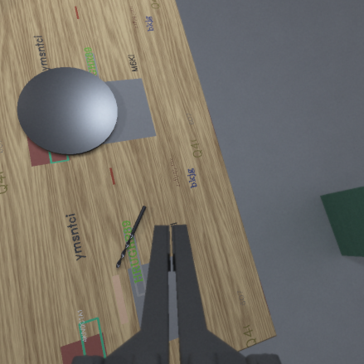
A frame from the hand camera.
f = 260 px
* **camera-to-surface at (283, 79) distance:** 61.3 inches.
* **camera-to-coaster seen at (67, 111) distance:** 10.3 inches.
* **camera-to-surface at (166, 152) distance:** 11.3 inches.
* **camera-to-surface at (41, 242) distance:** 9.1 inches.
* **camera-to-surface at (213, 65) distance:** 56.6 inches.
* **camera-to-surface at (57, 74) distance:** 10.5 inches.
